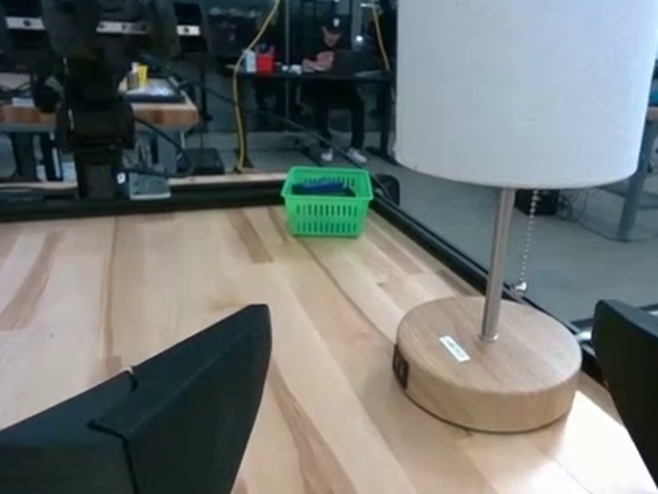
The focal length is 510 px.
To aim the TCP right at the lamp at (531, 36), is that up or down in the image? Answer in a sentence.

To point right at the lamp at (531, 36), the image-frame shift for the gripper is up.

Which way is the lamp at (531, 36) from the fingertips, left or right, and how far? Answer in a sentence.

Centering the tool tip on the lamp at (531, 36) calls for a sideways translation of 2.2 inches to the right.

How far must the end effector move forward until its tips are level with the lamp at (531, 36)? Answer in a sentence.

The forward distance from the fingertips along the gripper's pointing direction to the lamp at (531, 36) is 6.9 inches.

